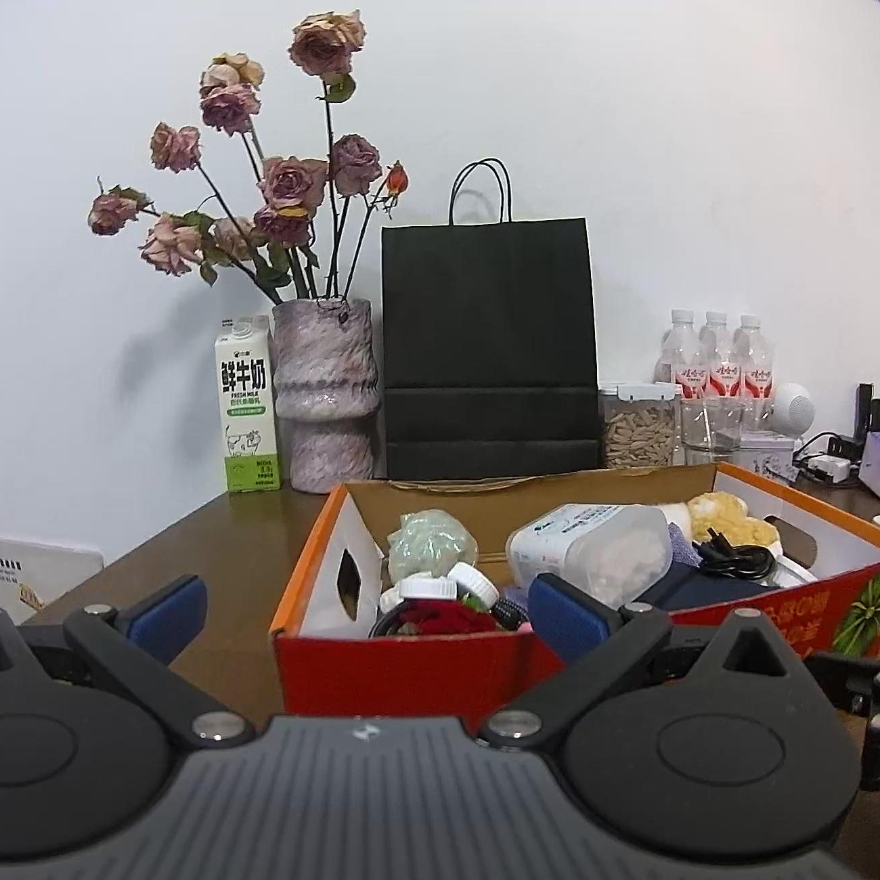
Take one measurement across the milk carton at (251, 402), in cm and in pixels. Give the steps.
Real size ~ 7.2 cm
Edge pixels: (220, 406), (273, 401)
Size in the image = sqrt((273 - 220)**2 + (406 - 401)**2) = 53 px
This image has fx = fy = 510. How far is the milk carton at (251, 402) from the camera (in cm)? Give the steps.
Distance from the camera = focal length * real size / size in the image = 510 * 7.2 / 53 = 69.3 cm
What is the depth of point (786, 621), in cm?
15.2
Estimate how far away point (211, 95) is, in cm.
41.5
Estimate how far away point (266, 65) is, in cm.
64.9
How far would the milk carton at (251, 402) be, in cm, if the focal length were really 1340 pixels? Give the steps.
Distance from the camera = focal length * real size / size in the image = 1340 * 7.2 / 53 = 182.0 cm
